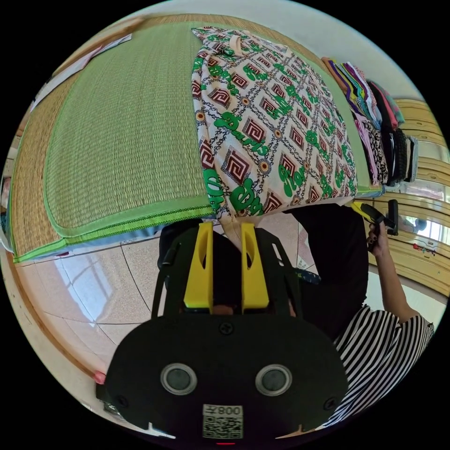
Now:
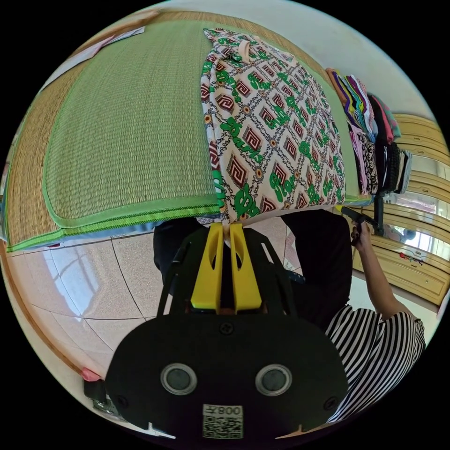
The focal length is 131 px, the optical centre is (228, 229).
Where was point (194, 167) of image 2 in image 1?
[193, 164]
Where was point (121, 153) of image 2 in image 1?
[116, 158]
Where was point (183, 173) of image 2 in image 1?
[181, 172]
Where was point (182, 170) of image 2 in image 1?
[180, 169]
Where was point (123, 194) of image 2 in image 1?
[120, 199]
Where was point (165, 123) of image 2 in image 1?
[159, 122]
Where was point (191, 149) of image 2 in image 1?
[188, 146]
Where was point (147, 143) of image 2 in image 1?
[142, 145]
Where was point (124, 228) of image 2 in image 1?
[124, 235]
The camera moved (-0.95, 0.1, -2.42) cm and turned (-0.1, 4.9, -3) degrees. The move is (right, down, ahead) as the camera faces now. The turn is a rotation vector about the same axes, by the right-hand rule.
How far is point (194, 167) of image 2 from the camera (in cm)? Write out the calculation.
Same point in image 1: (193, 164)
Lens distortion: too large to triangulate
Depth: about 22.4 cm
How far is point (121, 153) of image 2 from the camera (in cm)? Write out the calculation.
Same point in image 1: (116, 158)
Lens distortion: too large to triangulate
Depth: about 16.6 cm
